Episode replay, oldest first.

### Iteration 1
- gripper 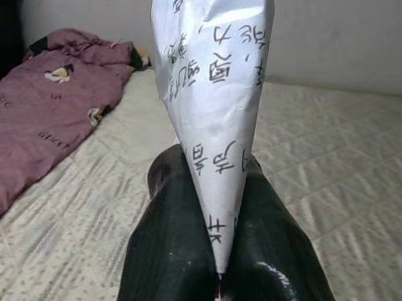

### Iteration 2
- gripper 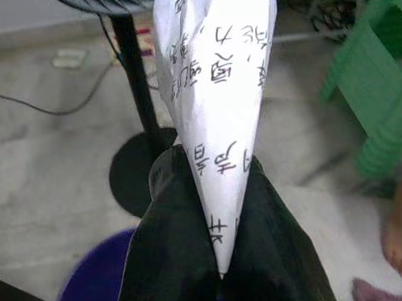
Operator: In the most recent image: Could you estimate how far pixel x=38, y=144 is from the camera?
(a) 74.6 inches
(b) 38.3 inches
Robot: (b) 38.3 inches
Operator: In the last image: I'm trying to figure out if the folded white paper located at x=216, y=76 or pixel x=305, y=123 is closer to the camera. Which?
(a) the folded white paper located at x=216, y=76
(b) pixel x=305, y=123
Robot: (a) the folded white paper located at x=216, y=76
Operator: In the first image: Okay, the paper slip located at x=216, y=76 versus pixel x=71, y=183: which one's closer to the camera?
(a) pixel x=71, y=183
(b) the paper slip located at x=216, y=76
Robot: (b) the paper slip located at x=216, y=76
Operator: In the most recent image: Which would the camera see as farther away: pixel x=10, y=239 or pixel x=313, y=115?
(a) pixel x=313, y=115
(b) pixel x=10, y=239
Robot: (a) pixel x=313, y=115
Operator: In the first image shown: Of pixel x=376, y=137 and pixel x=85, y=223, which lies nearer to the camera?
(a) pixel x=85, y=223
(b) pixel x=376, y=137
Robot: (a) pixel x=85, y=223
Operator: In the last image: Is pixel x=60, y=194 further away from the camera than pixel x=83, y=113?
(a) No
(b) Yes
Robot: (a) No
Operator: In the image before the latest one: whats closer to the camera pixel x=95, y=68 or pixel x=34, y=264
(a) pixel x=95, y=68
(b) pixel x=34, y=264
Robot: (b) pixel x=34, y=264
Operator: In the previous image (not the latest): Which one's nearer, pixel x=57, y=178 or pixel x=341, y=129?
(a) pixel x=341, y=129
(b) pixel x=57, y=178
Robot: (b) pixel x=57, y=178
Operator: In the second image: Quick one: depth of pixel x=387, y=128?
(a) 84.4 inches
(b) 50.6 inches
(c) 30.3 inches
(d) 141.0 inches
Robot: (c) 30.3 inches
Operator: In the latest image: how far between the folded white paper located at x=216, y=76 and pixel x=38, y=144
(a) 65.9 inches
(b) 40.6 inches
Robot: (b) 40.6 inches
